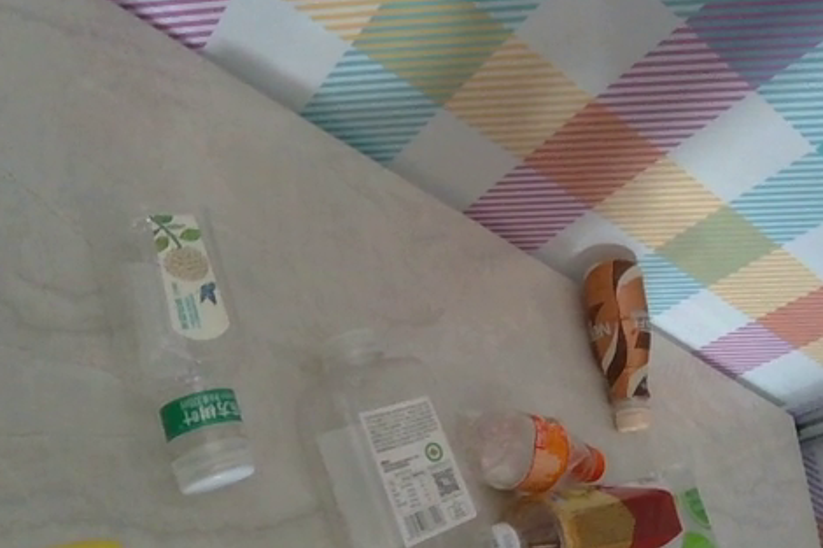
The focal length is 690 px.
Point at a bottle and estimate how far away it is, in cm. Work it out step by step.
Location: (524, 452)
Endpoints: (534, 415), (534, 492)
Size in pixels = 492 - 415 = 77 px
Actual size ≈ 5.6 cm
Distance = focal length · actual size / size in pixels = 690 · 5.6 / 77 = 50.2 cm
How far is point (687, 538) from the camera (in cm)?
56.3
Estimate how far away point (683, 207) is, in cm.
64.1
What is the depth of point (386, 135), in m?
0.593
